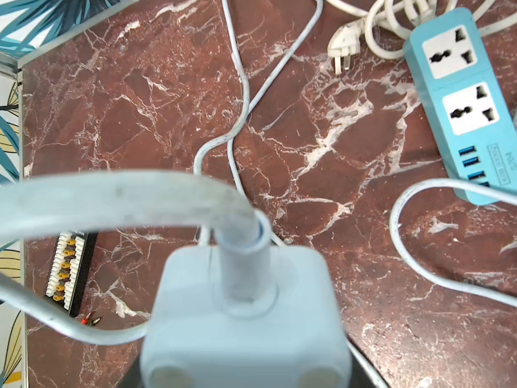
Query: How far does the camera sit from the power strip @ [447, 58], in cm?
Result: 25.2
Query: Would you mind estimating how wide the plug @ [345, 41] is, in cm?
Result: 3.4
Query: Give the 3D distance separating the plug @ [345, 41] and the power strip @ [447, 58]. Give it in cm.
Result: 9.8
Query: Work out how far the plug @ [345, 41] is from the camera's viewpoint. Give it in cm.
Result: 31.1
